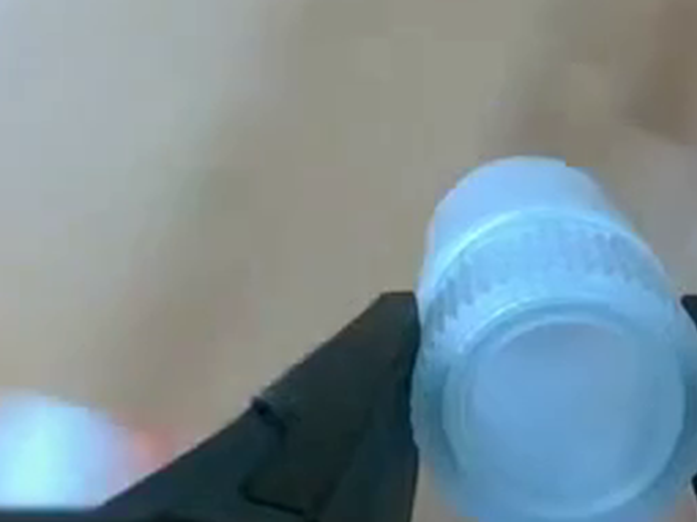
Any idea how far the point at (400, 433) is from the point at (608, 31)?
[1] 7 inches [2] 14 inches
2
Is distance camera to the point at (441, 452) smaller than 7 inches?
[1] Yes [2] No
1
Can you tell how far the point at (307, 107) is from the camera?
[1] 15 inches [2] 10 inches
2
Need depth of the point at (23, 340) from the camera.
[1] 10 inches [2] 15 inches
1
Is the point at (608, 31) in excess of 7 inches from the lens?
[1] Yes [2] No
1
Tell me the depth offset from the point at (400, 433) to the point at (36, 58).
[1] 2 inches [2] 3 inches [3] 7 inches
3
